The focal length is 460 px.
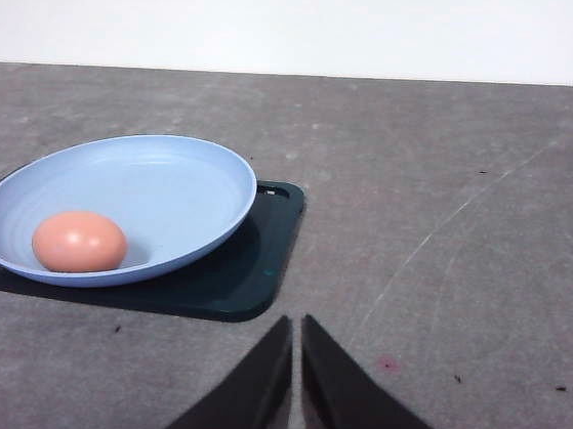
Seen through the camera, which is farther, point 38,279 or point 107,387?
point 38,279

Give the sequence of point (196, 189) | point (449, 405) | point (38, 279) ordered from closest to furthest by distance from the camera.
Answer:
point (449, 405), point (38, 279), point (196, 189)

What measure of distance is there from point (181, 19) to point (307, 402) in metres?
0.690

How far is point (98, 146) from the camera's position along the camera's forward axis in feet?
1.373

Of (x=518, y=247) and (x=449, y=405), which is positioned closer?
(x=449, y=405)

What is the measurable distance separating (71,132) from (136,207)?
0.210 m

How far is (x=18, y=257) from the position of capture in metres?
0.317

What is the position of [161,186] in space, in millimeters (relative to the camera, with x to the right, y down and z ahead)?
(-107, -24, 399)

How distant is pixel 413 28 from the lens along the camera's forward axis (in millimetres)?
649

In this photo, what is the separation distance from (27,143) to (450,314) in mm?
454

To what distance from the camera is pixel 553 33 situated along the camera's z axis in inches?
24.67

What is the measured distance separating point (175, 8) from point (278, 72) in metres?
0.171

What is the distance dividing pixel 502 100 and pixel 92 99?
537 mm

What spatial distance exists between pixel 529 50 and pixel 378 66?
205 millimetres

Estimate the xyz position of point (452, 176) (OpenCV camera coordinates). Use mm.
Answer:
(157, -36, 436)

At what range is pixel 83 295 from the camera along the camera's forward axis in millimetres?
297

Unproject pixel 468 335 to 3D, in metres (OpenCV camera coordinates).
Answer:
(0.108, 0.072, 0.273)

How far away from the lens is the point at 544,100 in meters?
0.609

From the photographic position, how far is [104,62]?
0.741 meters

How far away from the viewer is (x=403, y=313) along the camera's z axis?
28.8 centimetres

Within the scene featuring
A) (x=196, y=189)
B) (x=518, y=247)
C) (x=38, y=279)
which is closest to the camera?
(x=38, y=279)

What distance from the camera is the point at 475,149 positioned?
19.07 inches

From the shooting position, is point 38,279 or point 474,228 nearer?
point 38,279
